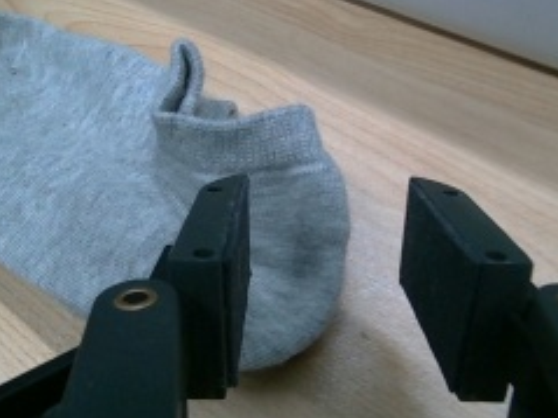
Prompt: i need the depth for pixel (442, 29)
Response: around 181 mm

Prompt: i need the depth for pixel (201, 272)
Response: around 70 mm

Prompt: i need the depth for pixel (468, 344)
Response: around 75 mm

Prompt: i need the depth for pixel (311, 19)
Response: around 191 mm

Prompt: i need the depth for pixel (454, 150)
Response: around 151 mm

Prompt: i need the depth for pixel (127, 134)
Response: around 151 mm

